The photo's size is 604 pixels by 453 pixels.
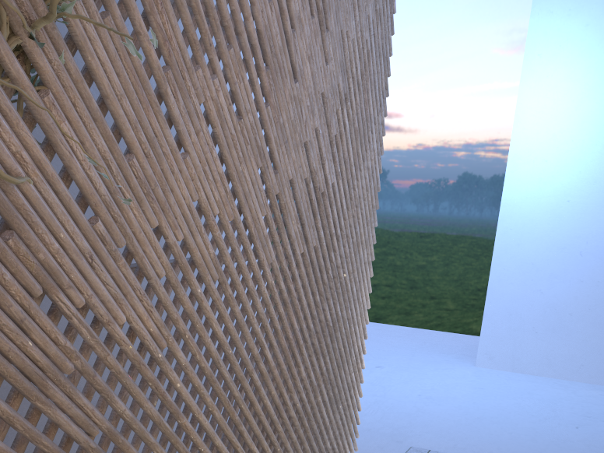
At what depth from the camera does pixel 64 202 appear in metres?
1.68

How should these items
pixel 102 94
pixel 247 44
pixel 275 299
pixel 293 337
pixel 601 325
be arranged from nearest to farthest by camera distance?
pixel 102 94 → pixel 247 44 → pixel 275 299 → pixel 293 337 → pixel 601 325

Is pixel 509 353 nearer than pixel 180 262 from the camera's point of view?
No

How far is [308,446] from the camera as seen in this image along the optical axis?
3633 mm

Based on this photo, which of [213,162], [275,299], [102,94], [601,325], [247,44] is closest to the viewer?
[102,94]

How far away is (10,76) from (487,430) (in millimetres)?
5509

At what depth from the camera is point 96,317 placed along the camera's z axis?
73.8 inches

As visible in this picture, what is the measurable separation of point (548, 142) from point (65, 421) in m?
8.00

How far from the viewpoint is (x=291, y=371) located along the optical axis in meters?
3.30

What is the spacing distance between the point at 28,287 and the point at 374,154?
3.34 metres

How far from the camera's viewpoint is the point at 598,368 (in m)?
8.21

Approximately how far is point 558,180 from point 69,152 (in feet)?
25.5

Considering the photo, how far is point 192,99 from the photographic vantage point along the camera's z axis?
2.28 meters

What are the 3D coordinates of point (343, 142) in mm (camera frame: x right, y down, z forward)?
(228, -411, 3913)

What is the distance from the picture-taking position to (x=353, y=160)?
4190 millimetres

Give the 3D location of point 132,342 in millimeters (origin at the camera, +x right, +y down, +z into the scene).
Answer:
(-522, 336, 2011)

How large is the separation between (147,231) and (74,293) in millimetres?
382

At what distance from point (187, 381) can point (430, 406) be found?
194 inches

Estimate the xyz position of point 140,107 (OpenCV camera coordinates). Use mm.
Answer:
(-427, -284, 1986)

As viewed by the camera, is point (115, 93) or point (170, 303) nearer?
point (115, 93)

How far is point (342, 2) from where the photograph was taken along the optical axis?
3.70 meters

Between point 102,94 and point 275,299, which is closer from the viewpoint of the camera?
point 102,94

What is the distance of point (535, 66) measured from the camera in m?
8.73
